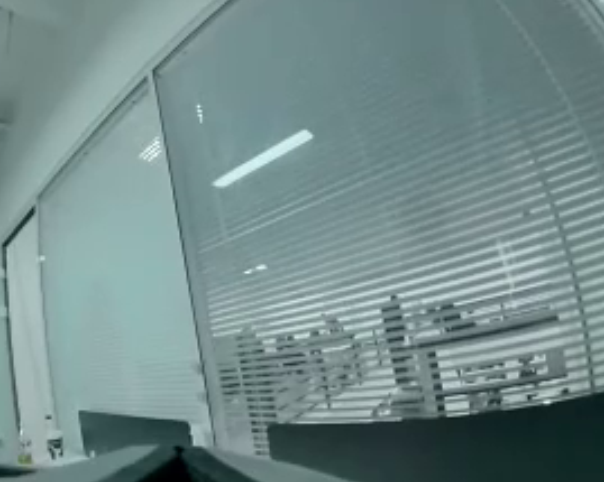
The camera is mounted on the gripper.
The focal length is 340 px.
Query: Which is closer to the camera if you compare the surface at (77, 371) and the surface at (12, 77)?
Result: The surface at (77, 371).
Query: What distance separates the surface at (288, 205) from the camera?
Result: Roughly 828 millimetres.
Query: Is the surface at (174, 382) more in the foreground than the surface at (32, 214)? Return a boolean.
Result: True
Query: What's the range from the camera to the surface at (241, 214)?
Result: Roughly 892 millimetres.
Query: Along the viewing direction, how far away is the surface at (293, 252)?
Result: Roughly 814 millimetres.
